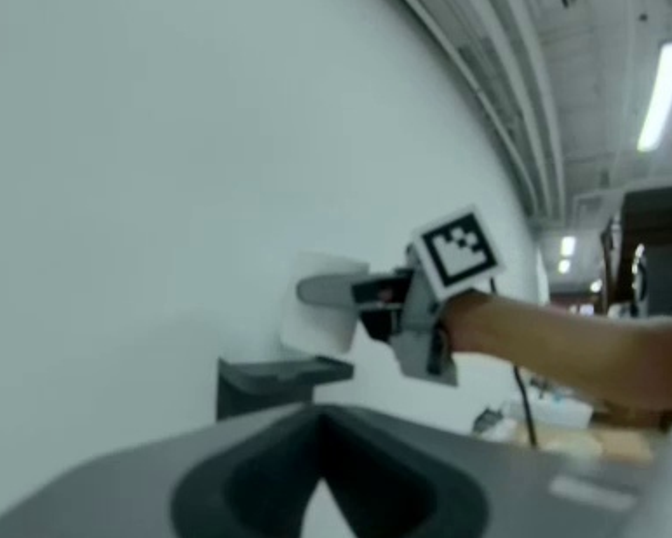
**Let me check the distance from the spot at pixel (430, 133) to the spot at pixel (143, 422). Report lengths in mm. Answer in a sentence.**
The real-world distance between the spot at pixel (430, 133) and the spot at pixel (143, 422) is approximately 1207 mm.

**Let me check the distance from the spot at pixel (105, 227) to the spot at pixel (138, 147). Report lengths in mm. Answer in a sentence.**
The real-world distance between the spot at pixel (105, 227) and the spot at pixel (138, 147) is approximately 114 mm.

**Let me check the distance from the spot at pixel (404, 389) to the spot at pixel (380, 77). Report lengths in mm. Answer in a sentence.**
The real-world distance between the spot at pixel (404, 389) and the spot at pixel (380, 77) is approximately 943 mm.

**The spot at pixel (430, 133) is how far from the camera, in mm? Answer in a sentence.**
In camera coordinates, the spot at pixel (430, 133) has a depth of 974 mm.

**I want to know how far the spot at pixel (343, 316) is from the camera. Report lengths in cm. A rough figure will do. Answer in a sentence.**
The spot at pixel (343, 316) is at a depth of 28 cm.

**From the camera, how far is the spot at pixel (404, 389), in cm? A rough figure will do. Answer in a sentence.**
The spot at pixel (404, 389) lies at roughly 66 cm from the camera.

